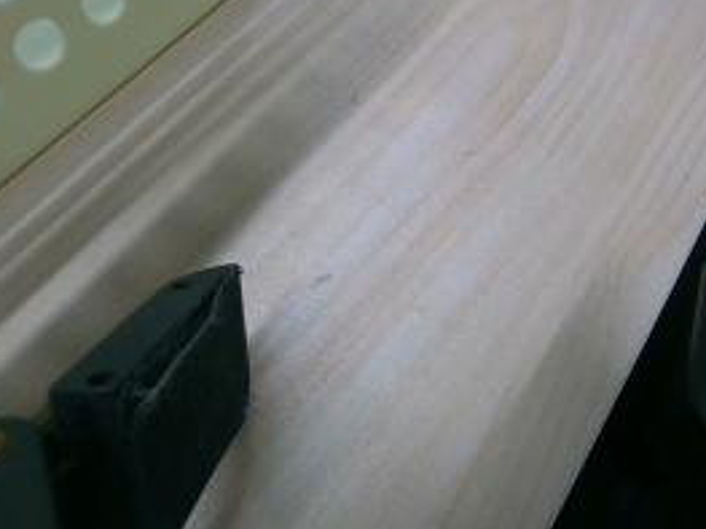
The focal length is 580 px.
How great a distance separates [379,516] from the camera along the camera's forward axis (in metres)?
0.098

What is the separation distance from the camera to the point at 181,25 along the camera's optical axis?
138 millimetres

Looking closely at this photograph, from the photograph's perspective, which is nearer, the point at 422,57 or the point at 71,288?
the point at 71,288

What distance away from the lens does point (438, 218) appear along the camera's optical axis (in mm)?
121

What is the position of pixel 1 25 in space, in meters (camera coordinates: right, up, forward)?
(-0.057, 0.039, 0.102)

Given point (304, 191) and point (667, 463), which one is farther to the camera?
point (667, 463)

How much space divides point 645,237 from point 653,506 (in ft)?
0.490

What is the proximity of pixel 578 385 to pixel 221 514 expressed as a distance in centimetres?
6.6

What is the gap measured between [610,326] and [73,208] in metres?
0.109

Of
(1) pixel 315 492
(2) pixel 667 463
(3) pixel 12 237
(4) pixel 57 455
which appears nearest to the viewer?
(4) pixel 57 455

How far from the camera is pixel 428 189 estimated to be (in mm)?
124

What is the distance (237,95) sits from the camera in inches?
5.32

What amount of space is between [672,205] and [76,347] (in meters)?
0.124

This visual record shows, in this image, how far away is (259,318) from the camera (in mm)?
113

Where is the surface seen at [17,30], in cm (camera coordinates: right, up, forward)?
(-5.6, 4.0, 10.5)

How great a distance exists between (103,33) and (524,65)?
0.306ft

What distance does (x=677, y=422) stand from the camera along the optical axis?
229mm

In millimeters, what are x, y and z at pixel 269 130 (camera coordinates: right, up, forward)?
(-18, 30, 131)

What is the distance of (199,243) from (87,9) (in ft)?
0.157

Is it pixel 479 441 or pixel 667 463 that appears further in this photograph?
pixel 667 463

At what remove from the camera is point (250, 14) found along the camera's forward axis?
14.6 cm

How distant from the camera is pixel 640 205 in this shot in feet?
0.401

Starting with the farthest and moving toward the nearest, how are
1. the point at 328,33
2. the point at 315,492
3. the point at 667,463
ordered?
the point at 667,463
the point at 328,33
the point at 315,492
